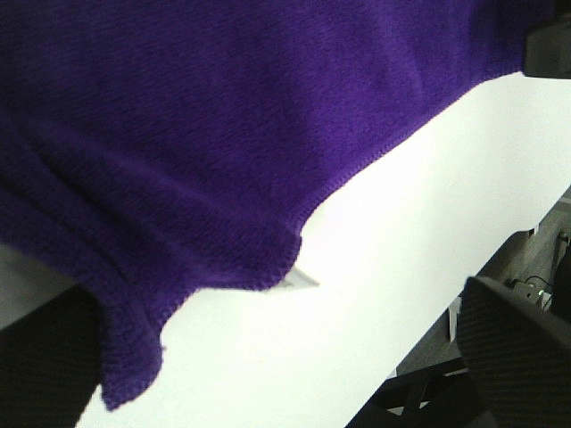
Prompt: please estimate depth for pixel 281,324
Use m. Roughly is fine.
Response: ~0.15 metres

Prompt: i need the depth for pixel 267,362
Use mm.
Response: ~156 millimetres

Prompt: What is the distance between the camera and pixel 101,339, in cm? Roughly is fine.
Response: ~11 centimetres

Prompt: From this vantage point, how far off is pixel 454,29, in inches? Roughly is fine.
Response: ~6 inches

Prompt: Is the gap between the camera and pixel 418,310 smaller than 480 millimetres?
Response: yes

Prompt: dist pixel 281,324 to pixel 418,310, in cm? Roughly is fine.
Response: ~10 centimetres

